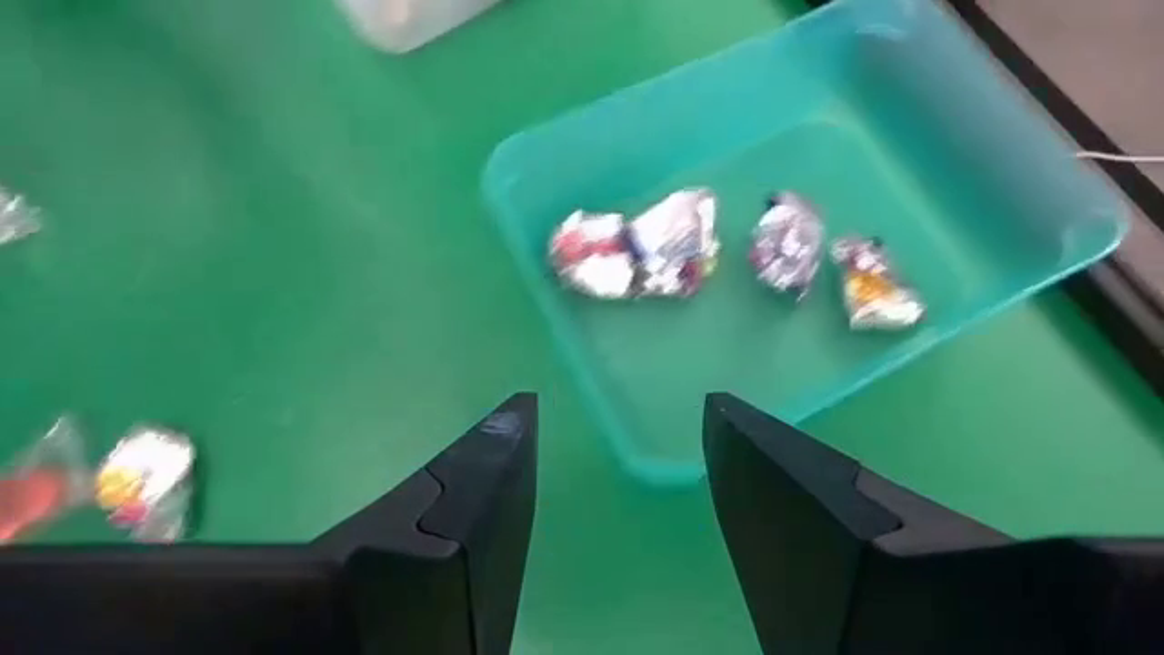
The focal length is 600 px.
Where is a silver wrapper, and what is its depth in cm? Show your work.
Position in the image: (790, 230)
Opposite edges: (769, 286), (807, 203)
Span in pixels = √((807 - 769)² + (286 - 203)²) = 91 px
Real span ≈ 3.9 cm
Distance = focal length × real span / span in pixels = 600 × 3.9 / 91 = 25.7 cm
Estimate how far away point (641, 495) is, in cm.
22.5
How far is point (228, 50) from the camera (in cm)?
28.9
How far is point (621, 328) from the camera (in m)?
0.244
